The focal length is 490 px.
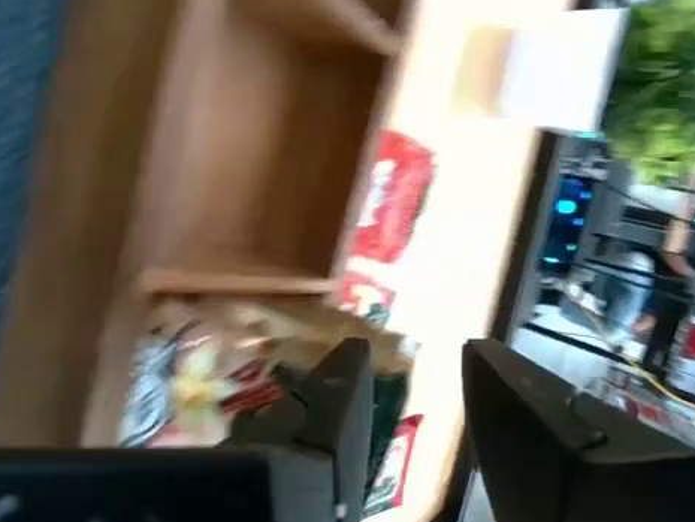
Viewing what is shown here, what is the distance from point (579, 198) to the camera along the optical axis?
2.038 meters

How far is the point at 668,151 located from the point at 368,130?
182 mm

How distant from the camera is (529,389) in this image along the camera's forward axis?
73mm

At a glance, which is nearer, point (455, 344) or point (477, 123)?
point (477, 123)

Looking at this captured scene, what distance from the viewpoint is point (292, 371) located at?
126 millimetres

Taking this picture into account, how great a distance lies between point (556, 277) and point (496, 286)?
186.2 cm

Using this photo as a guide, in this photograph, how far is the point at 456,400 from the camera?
488 millimetres

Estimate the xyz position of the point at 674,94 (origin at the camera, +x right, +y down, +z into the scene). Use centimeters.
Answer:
(16.7, -8.5, 23.4)

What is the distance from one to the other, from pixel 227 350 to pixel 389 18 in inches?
4.74

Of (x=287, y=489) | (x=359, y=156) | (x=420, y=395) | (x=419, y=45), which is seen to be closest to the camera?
(x=287, y=489)

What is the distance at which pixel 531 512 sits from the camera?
6.8 centimetres

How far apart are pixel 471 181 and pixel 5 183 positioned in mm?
297

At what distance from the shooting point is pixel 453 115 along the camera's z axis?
1.018ft

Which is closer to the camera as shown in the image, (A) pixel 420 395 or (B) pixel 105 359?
(B) pixel 105 359

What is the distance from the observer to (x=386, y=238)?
0.951 feet

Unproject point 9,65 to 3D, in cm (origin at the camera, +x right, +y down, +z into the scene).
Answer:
(-8.6, -5.0, 12.5)

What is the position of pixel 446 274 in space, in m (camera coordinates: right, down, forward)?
(0.079, 0.011, 0.378)

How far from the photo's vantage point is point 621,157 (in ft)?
0.850

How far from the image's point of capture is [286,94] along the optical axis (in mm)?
180

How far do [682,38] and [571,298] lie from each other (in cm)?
207.1

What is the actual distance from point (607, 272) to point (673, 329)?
330mm

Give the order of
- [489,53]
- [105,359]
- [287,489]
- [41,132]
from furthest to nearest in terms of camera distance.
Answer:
[489,53], [41,132], [105,359], [287,489]
